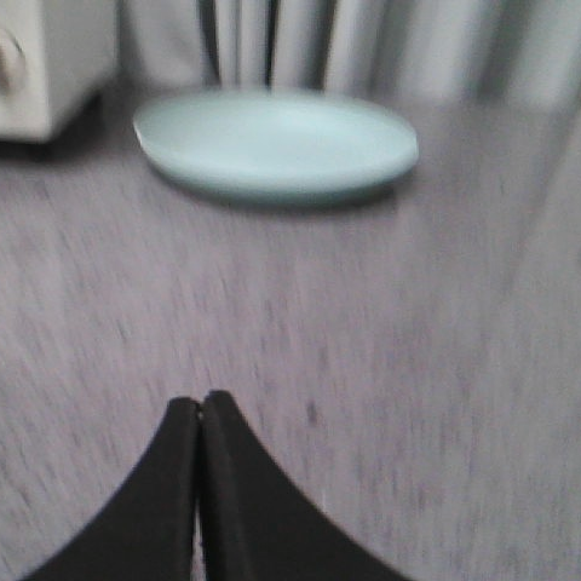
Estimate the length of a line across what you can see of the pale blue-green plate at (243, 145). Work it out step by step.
Physical size ≈ 19.5 cm
Edges: (142, 146), (416, 146)
Size in the image = 416 - 142 = 274 px
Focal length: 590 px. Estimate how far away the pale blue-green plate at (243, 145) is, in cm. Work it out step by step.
Distance = focal length · physical size / size in the image = 590 · 19.5 / 274 = 42.0 cm
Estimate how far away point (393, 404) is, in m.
0.231
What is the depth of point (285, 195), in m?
0.362
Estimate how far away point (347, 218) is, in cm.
36.8
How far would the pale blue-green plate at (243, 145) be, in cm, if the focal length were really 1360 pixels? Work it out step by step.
Distance = focal length · physical size / size in the image = 1360 · 19.5 / 274 = 96.8 cm
